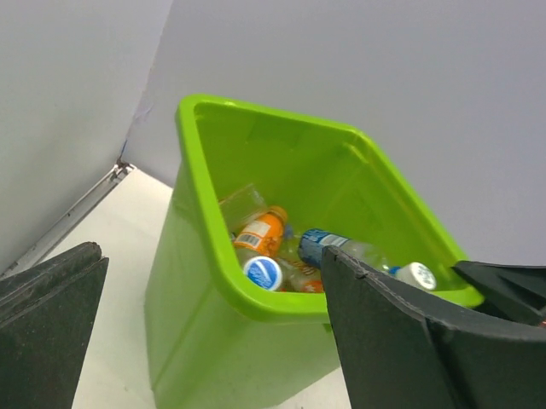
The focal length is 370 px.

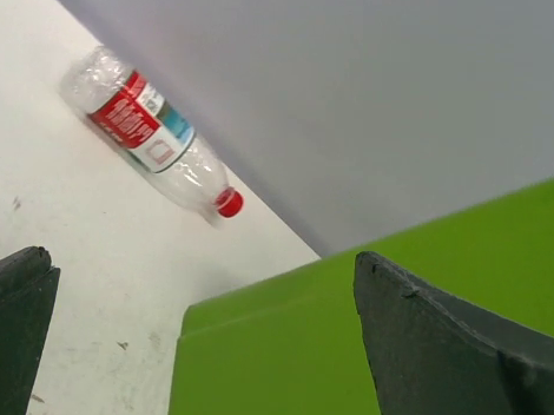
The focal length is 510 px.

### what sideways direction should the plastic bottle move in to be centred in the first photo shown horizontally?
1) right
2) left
2

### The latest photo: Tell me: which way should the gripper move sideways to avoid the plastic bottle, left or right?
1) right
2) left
1

